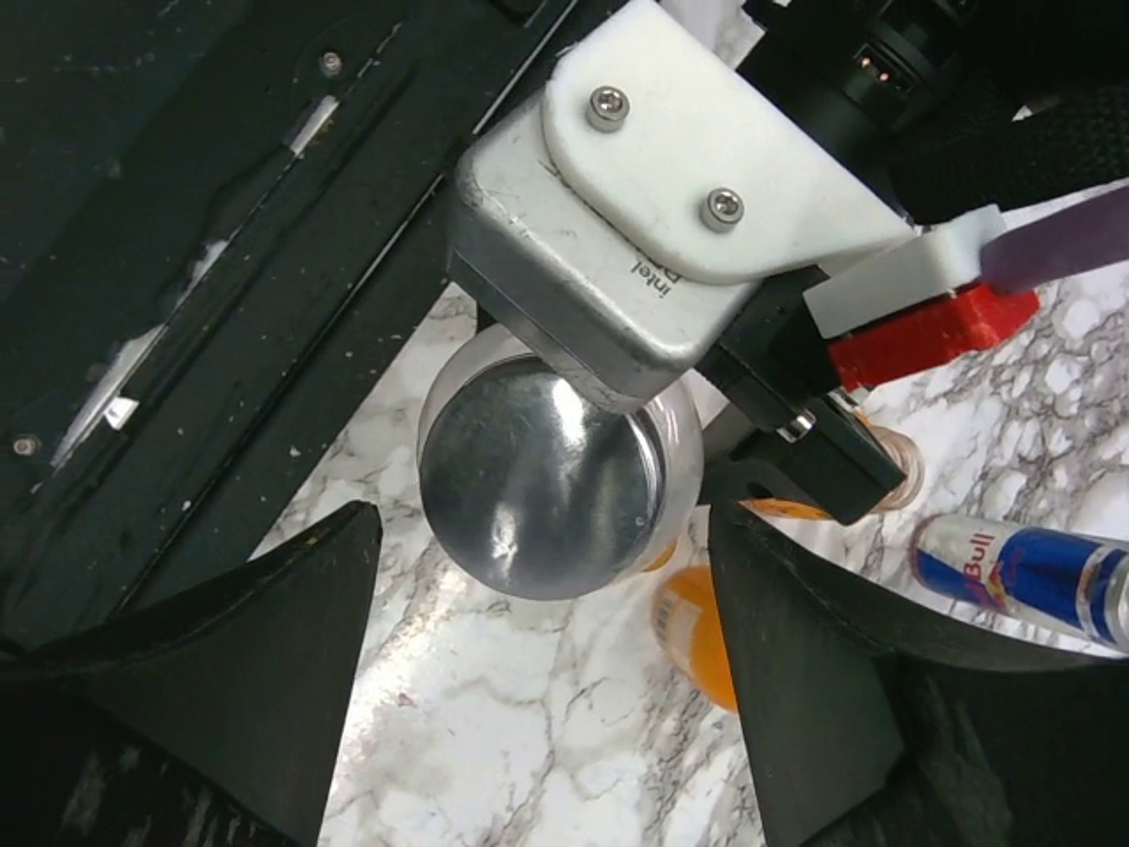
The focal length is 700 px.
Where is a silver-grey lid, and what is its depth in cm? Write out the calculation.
Location: (538, 486)
Opposite edges: (429, 429), (648, 540)
Apparent size = √((648 - 429)² + (540 - 429)²) = 246 px
Actual size ≈ 5.3 cm
Distance = focal length · actual size / apparent size = 700 · 5.3 / 246 = 15.1 cm
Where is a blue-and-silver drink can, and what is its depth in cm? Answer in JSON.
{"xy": [1024, 572], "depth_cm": 35.5}
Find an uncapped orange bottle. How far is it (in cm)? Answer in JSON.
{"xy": [692, 637], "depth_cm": 34.2}
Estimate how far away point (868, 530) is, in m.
0.43
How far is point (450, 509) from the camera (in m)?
0.15
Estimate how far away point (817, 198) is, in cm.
9.4
